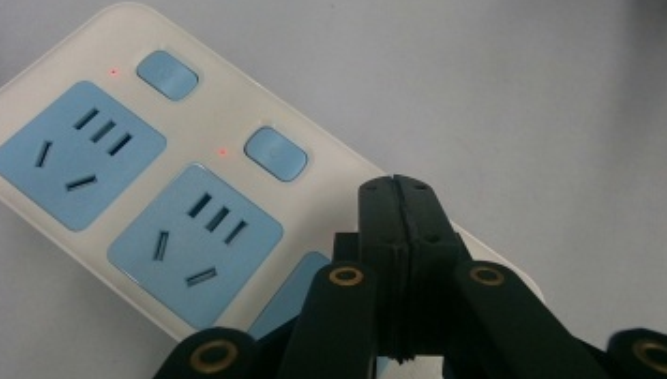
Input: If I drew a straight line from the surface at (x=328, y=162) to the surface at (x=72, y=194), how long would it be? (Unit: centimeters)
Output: 7.2 centimeters.
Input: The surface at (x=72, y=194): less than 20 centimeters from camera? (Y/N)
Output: Y.
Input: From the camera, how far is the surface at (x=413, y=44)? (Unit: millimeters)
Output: 173 millimeters.
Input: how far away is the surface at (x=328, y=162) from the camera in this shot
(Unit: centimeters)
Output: 12.4 centimeters.
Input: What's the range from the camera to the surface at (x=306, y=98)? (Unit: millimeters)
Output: 162 millimeters.
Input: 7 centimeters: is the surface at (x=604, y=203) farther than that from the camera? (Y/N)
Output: Y.
